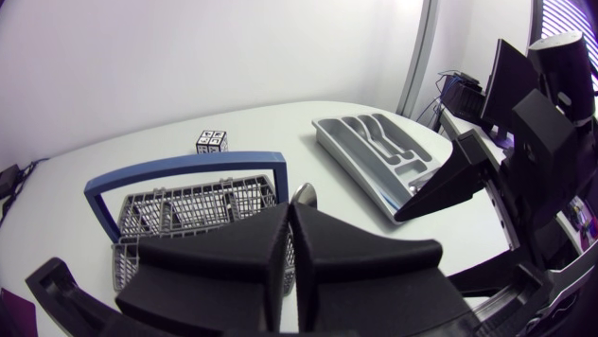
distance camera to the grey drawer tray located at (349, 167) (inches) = 19.4
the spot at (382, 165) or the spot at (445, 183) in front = spot at (445, 183)
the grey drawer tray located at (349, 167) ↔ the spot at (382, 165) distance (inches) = 3.3
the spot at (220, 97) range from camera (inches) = 25.9
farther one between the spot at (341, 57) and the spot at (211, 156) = spot at (341, 57)
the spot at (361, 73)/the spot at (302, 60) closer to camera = spot at (302, 60)
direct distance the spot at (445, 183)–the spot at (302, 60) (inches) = 28.5
